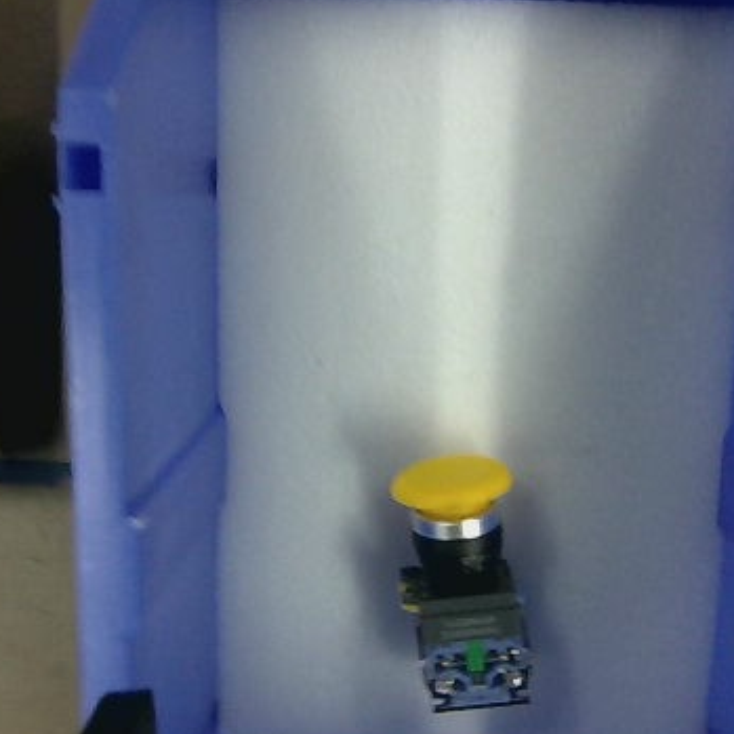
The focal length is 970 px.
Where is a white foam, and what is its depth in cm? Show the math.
Position in the image: (486, 198)
Edge pixels: (221, 372), (728, 385)
Size in pixels = √((728 − 221)² + (385 − 372)²) = 507 px
True size ≈ 17.9 cm
Depth = focal length × true size ÷ size in pixels = 970 × 17.9 ÷ 507 = 34.2 cm
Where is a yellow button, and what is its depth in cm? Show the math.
Position in the image: (449, 488)
Edge pixels: (392, 487), (510, 487)
Size in pixels = 510 − 392 = 118 px
True size ≈ 4.1 cm
Depth = focal length × true size ÷ size in pixels = 970 × 4.1 ÷ 118 = 33.7 cm
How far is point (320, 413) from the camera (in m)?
0.349
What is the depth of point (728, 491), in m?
0.340
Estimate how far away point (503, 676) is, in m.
0.328
